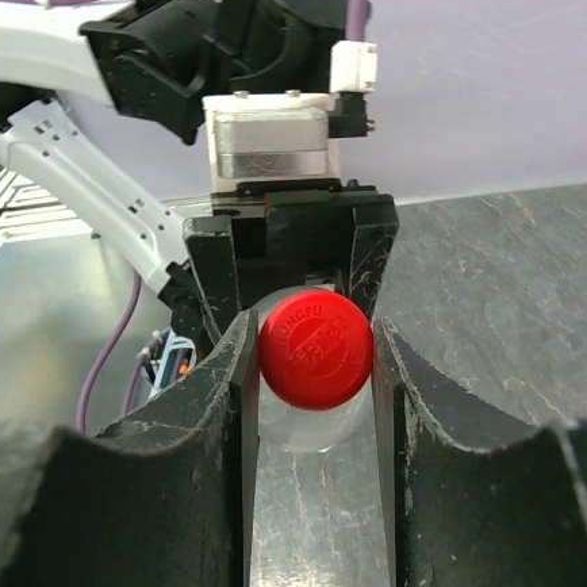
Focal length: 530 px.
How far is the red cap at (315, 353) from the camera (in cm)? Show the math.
Actual size ≈ 3.1 cm
Edges: (315, 290), (315, 409)
Size in pixels = 409 − 290 = 119 px
Distance = focal length × actual size ÷ size in pixels = 530 × 3.1 ÷ 119 = 13.8 cm
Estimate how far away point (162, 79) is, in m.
0.294
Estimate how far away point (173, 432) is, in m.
0.073
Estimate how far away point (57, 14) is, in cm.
34.1
